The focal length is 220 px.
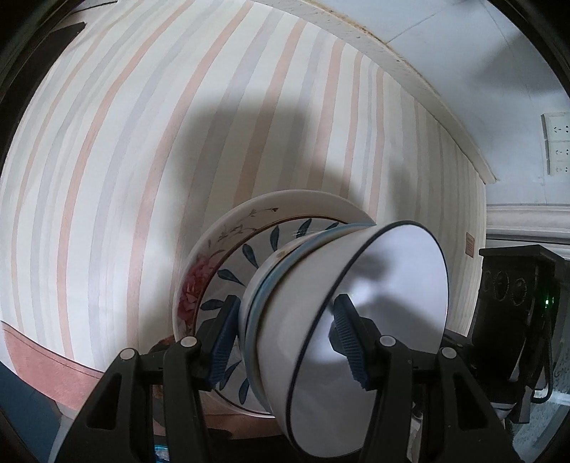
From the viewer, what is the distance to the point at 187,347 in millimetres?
71

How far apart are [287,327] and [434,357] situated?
0.063m

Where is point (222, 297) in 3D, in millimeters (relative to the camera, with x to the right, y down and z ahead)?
(-41, 36, 133)

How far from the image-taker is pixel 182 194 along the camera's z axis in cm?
15.2

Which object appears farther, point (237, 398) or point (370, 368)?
point (237, 398)

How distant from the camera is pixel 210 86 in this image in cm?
15.2

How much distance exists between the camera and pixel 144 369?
2.39 inches

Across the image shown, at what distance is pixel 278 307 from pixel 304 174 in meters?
0.137

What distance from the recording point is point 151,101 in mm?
133

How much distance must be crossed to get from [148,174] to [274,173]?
106 millimetres

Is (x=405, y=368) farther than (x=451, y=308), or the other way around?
(x=451, y=308)

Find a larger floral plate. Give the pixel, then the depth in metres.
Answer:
(200,281), 0.126 metres

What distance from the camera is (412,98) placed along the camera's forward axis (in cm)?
27.1

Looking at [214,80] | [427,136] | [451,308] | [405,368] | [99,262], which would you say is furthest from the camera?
[451,308]

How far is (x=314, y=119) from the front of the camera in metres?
0.194

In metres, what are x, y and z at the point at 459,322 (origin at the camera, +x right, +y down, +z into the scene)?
(0.415, 0.195, 0.374)

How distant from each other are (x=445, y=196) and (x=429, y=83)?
0.203 meters

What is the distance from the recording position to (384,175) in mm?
234
